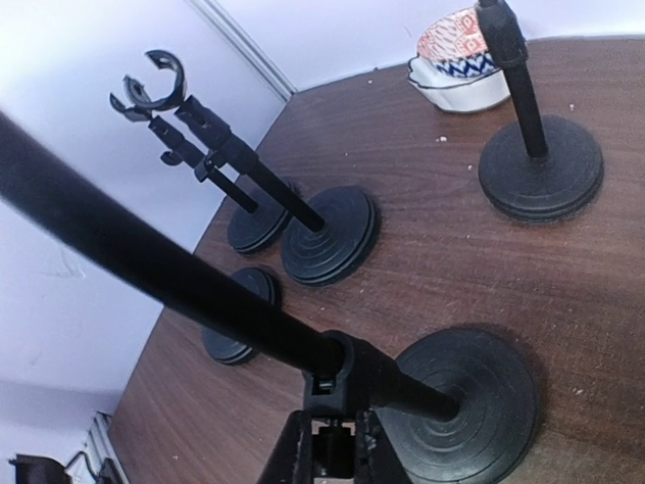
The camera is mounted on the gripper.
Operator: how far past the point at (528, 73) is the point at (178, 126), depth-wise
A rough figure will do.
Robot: 367 millimeters
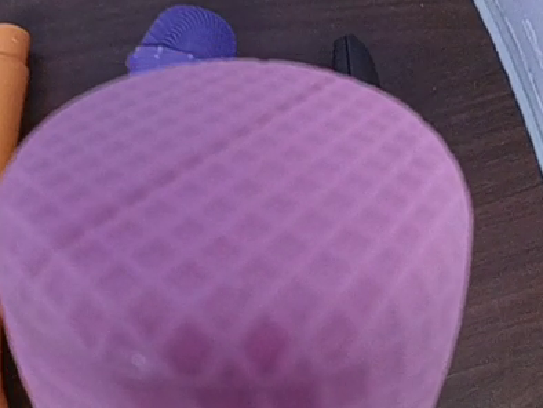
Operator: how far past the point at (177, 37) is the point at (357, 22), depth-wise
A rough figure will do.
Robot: 65 millimeters
